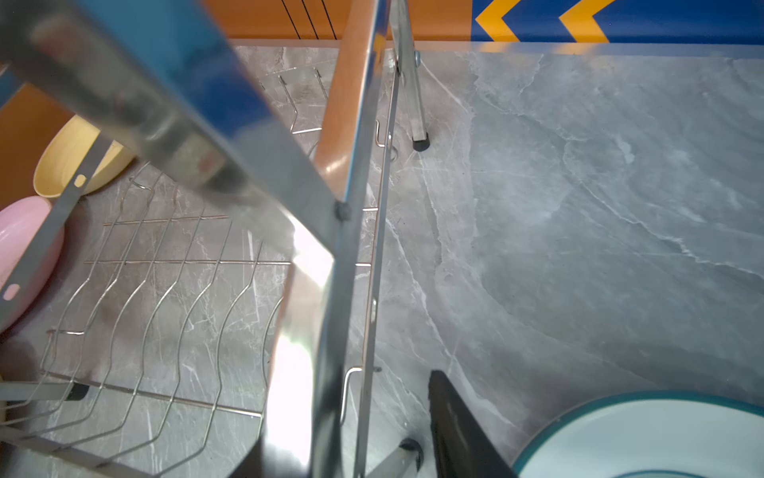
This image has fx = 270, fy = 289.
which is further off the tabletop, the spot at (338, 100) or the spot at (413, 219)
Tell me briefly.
The one that's higher is the spot at (338, 100).
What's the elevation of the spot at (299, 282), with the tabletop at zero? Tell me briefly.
The spot at (299, 282) is 6.0 inches above the tabletop.
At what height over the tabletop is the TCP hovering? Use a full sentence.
To bring its tips level with the tabletop, the hand must descend 3.9 inches.
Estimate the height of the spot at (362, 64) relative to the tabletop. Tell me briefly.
The spot at (362, 64) is 6.0 inches above the tabletop.
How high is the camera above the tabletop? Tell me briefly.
The camera is 8.0 inches above the tabletop.
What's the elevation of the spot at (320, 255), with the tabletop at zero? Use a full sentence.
Relative to the tabletop, the height of the spot at (320, 255) is 6.1 inches.
